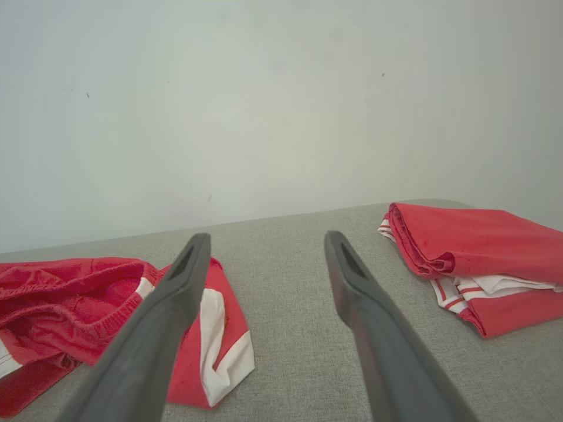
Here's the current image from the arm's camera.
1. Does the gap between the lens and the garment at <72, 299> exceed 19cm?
yes
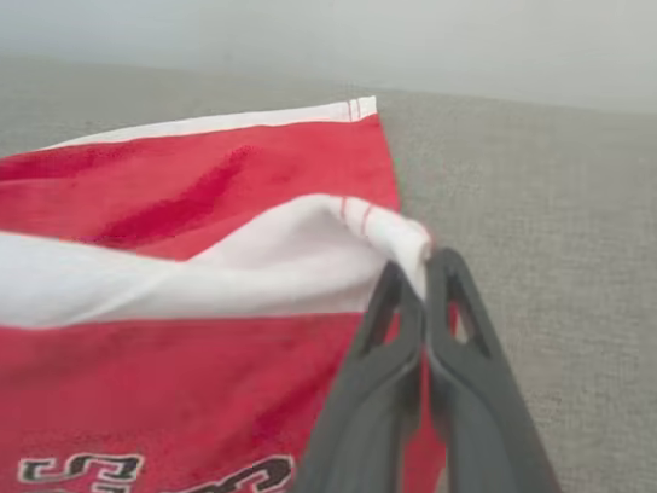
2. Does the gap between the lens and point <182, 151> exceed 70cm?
no
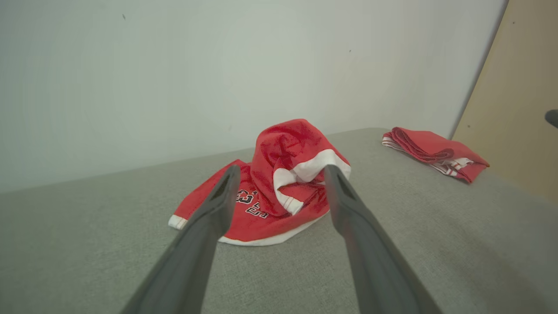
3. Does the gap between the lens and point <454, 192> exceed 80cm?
no
